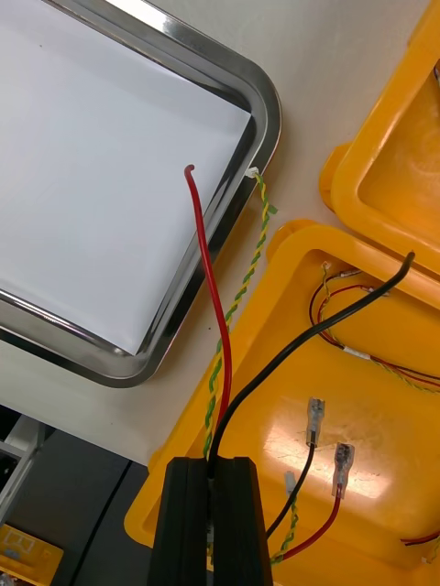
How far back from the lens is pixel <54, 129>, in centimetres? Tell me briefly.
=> By my estimate, pixel <54, 129> is 25.7 centimeters from the camera.
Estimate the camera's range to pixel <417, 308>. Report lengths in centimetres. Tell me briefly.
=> From the lens, pixel <417, 308> is about 29.1 centimeters away.
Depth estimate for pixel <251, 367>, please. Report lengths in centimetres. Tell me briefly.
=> The distance from the camera to pixel <251, 367> is 31.8 centimeters.
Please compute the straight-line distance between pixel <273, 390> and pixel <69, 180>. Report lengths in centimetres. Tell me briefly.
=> distance from pixel <273, 390> to pixel <69, 180> is roughly 24.3 centimeters
